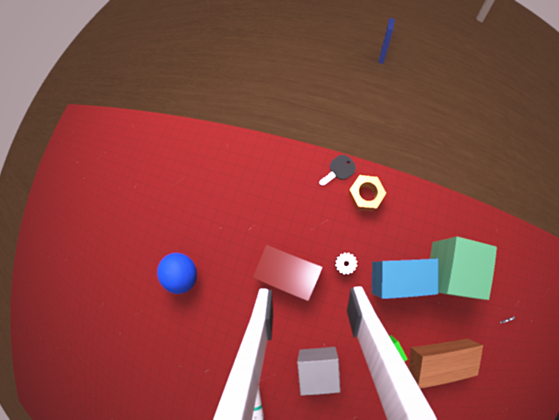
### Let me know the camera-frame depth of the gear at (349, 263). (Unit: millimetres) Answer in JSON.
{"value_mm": 223}

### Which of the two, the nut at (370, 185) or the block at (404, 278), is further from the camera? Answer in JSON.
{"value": "nut"}

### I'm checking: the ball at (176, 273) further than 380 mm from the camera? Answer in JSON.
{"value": false}

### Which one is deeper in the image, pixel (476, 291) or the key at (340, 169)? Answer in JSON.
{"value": "key at (340, 169)"}

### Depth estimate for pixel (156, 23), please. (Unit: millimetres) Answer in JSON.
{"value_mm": 1856}

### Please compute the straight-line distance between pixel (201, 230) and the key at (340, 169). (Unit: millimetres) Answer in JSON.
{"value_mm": 167}

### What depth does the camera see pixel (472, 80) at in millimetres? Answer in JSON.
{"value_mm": 1251}

